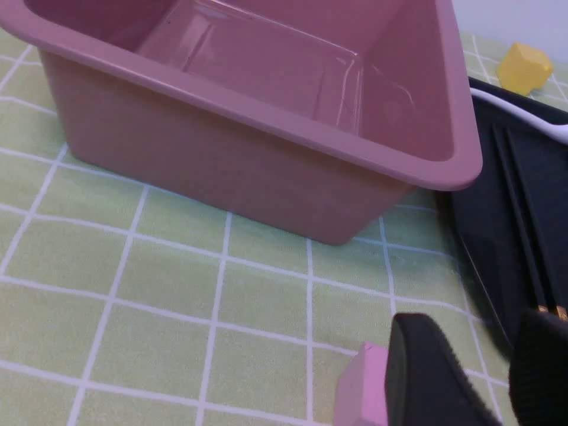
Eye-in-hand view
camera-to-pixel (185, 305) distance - 247 mm
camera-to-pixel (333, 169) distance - 245 mm
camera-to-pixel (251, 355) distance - 240 mm
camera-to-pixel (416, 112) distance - 316 mm
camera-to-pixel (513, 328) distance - 286 mm
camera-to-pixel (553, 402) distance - 99 mm
